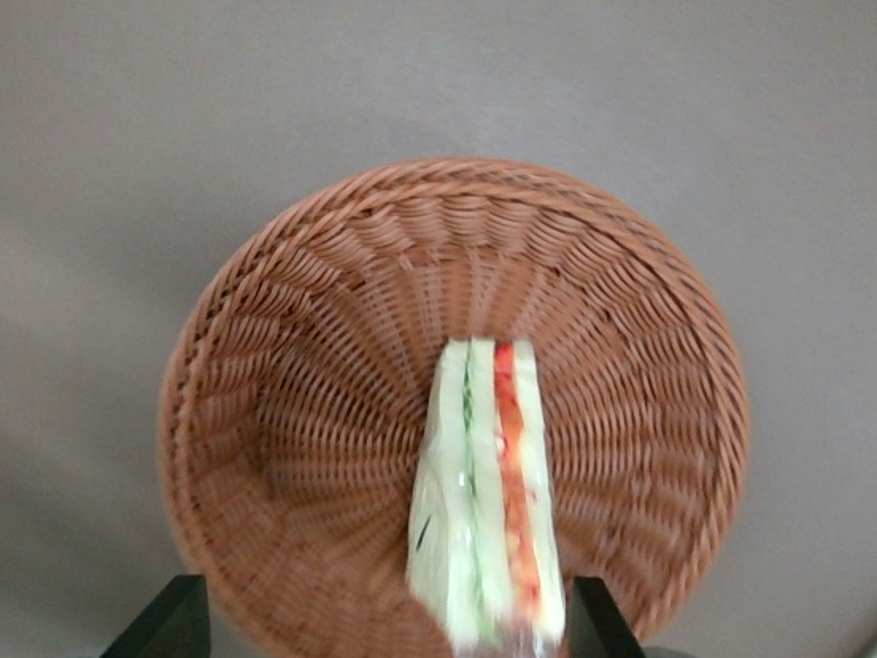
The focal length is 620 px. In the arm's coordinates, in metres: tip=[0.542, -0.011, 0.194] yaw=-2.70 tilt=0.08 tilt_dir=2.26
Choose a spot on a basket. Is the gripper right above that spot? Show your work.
Basket: at (296, 396)
Spot straight below the gripper: (408, 404)
Offset right in the picture ≈ -0.063 m
Offset up in the picture ≈ 0.005 m
Picture right, in the arm's axes = (cos(yaw), sin(yaw)) = (cos(-2.70), sin(-2.70)) = (-0.904, -0.427)
Picture up, in the arm's axes = (-sin(yaw), cos(yaw)) = (0.427, -0.904)
Move = offset right * picture right + offset up * picture up = -0.063 * (-0.904, -0.427) + 0.005 * (0.427, -0.904) = (0.059, 0.022) m
Target = tip + move = (0.542, -0.011) + (0.059, 0.022) = (0.601, 0.011) m
Distance to move = sqrt(0.059^2 + 0.022^2) = 0.063 m
Lined up (within 0.02 m)? 0.063 >= 0.02, so no
